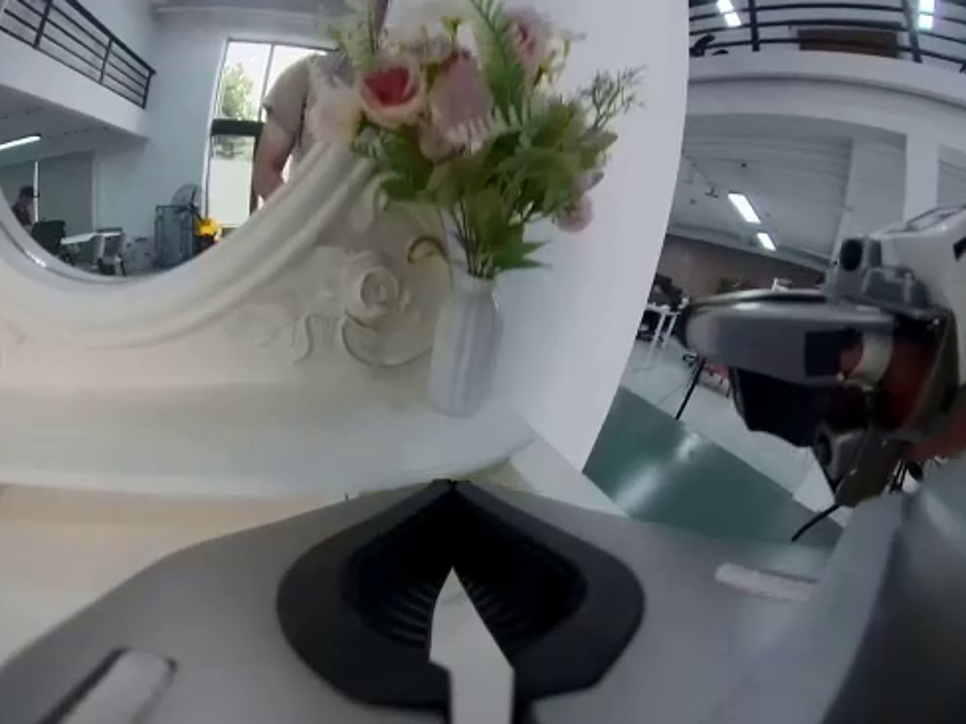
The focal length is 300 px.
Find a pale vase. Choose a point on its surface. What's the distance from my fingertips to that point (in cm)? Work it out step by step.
Where the fingertips would meet: at (470, 480), depth: about 11.0 cm
Pale vase: at (464, 347), depth: about 24.4 cm
Ahead = object depth - fingertip depth = 24.4 - 11.0 = 13.4 cm
Right of the fingertips: about 0.4 cm
Down from the fingertips: about -5.1 cm
Straight-line distance = sqrt(ahead^2 + right^2 + down^2) = sqrt(13.4^2 + 0.4^2 + (-5.1)^2) = 14.3 cm
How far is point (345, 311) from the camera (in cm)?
24.8
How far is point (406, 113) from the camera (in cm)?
12.5
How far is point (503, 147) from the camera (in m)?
0.143
